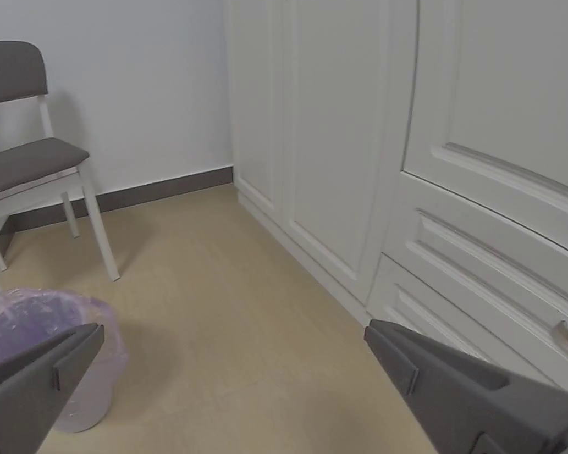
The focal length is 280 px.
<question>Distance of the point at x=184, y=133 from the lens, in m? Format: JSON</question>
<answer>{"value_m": 1.200}</answer>
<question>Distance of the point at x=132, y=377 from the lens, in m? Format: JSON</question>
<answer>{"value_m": 0.574}</answer>
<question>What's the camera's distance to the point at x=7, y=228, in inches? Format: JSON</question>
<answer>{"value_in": 34.3}</answer>
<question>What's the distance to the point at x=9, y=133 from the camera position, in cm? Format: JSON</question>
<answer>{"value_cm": 76.4}</answer>
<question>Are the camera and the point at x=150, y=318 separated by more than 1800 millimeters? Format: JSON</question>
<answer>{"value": false}</answer>
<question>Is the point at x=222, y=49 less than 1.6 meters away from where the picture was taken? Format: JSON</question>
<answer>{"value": true}</answer>
